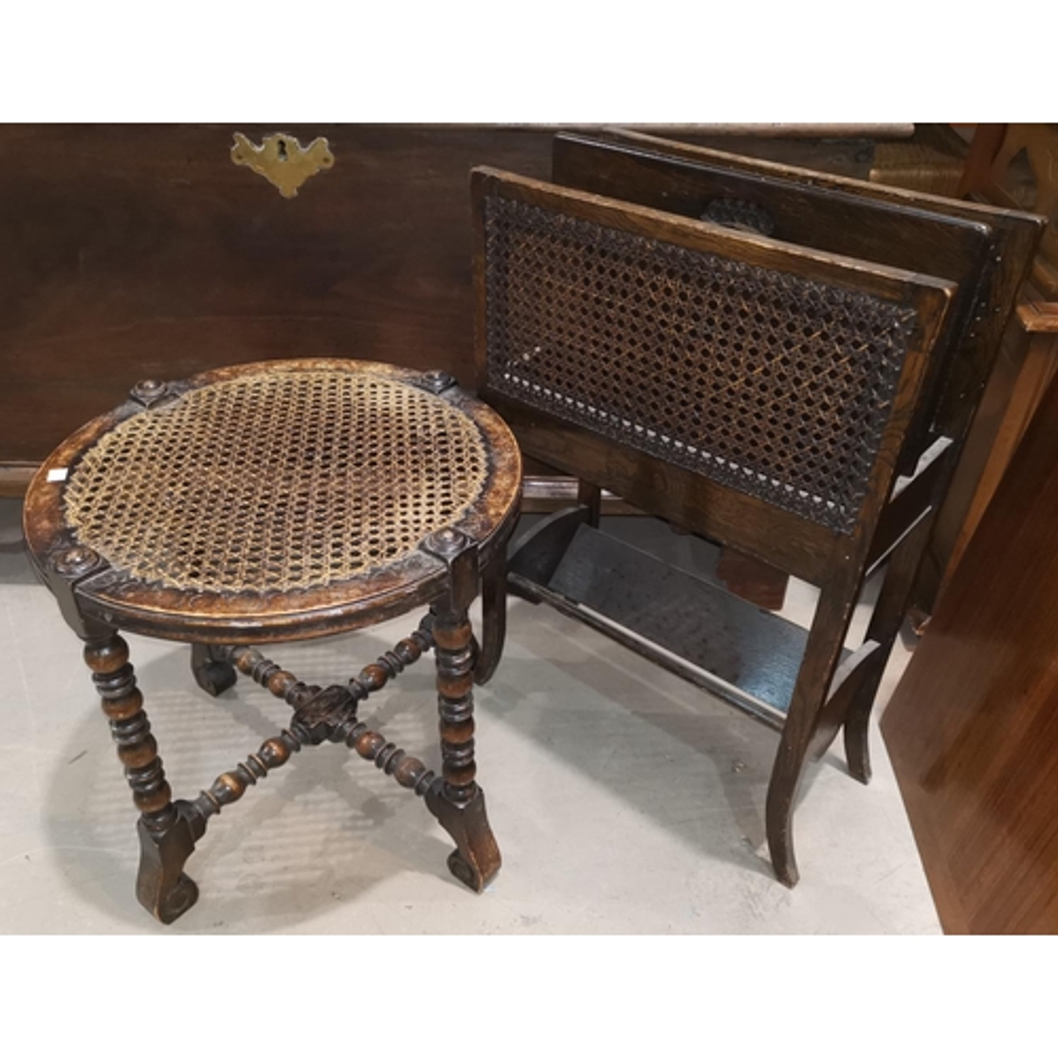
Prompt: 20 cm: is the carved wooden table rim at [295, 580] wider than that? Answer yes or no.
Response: Yes

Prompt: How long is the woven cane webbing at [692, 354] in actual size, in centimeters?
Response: around 38.9 cm

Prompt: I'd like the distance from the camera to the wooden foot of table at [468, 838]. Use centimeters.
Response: About 146.2 cm.

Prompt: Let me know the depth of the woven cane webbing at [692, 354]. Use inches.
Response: It's roughly 52.2 in from the lens.

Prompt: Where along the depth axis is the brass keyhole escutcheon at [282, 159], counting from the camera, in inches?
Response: Roughly 62.2 in from the viewpoint.

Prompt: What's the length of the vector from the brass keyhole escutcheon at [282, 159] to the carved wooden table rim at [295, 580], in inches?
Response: I get 22.8 in.

